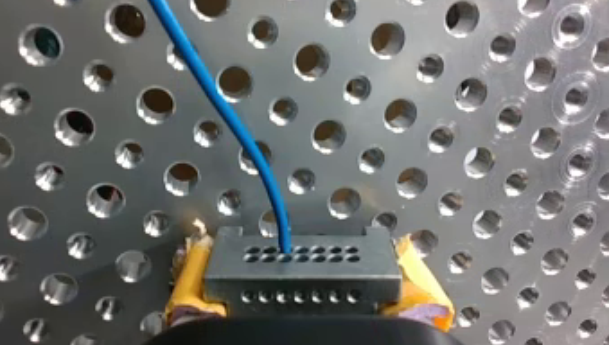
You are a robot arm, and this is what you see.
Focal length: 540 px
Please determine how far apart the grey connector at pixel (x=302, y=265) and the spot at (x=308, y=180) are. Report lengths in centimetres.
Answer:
about 3.9 centimetres
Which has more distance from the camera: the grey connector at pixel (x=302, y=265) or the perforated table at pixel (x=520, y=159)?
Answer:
the perforated table
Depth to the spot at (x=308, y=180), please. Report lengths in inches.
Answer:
about 5.9 inches
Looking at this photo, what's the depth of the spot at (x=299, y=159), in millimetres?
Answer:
about 145 millimetres
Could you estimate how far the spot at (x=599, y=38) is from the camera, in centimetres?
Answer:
about 15.0 centimetres
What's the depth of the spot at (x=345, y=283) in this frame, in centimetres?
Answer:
about 11.0 centimetres
